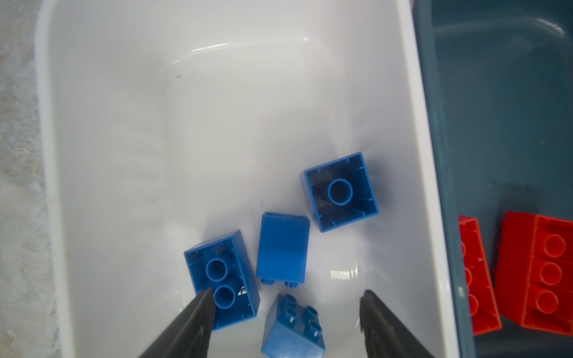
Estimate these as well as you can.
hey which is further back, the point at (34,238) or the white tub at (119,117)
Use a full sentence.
Between the white tub at (119,117) and the point at (34,238), the one that lies farther from the camera is the point at (34,238).

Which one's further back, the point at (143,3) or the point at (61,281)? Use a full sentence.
Ranking the point at (143,3) and the point at (61,281) by depth, the farther comes out as the point at (143,3).

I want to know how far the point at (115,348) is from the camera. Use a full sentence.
Measured from the camera, the point at (115,348) is 4.2 inches away.

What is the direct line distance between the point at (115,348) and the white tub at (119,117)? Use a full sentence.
The point at (115,348) and the white tub at (119,117) sit about 4.6 inches from each other.

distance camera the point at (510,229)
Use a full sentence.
The distance from the camera to the point at (510,229) is 5.6 inches.

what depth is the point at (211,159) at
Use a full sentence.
From where the picture was taken, the point at (211,159) is about 6.0 inches away.

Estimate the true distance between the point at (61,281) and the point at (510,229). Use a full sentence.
The straight-line distance between the point at (61,281) and the point at (510,229) is 9.8 inches.

